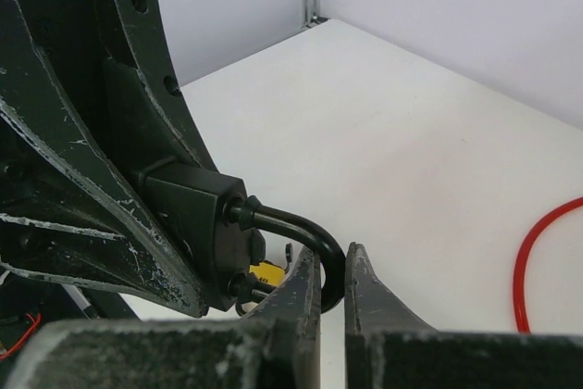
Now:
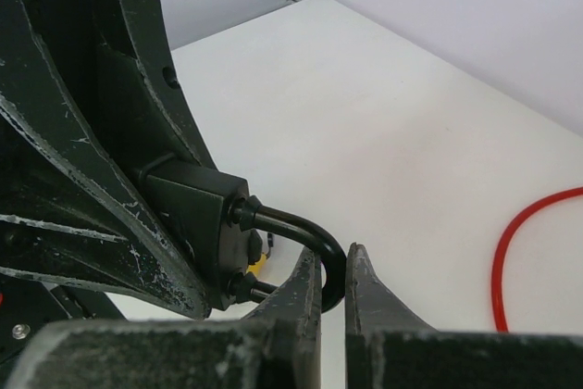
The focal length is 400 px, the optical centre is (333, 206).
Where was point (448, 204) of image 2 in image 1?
[467, 212]
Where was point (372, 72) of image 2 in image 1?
[387, 89]
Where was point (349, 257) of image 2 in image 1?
on the gripper
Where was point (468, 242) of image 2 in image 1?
[489, 249]
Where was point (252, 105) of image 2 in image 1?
[271, 126]
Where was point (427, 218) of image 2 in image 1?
[447, 227]
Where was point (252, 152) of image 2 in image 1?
[272, 171]
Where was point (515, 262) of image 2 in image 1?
[539, 268]
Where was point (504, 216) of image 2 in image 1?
[526, 222]
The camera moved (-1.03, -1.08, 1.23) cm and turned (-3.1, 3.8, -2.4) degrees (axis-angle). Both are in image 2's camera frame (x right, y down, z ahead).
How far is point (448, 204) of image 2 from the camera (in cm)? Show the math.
Same point in image 1: (467, 212)
Lens distortion: small
Without the rotation = (467, 212) rotated by (3.1, -3.8, 2.4) degrees = (438, 195)
Shift in x = 438 - 448 = -10 px
Pixels from centre = 438 - 333 = 105 px
Depth = (focal length * move right - pixels from centre * move ahead) / shift = (400 * (-1.03) - 105 * 1.23) / (-10) = (-412 - 129.15) / (-10) = -541.15 / (-10) = 54.1 cm
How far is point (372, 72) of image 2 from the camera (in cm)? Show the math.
Same point in image 1: (387, 89)
Lens distortion: small
Without the rotation = (387, 89) rotated by (3.1, -3.8, 2.4) degrees = (366, 68)
Shift in x = 366 - 372 = -6 px, too small to triangulate
Depth by eye ~ 72.2 cm
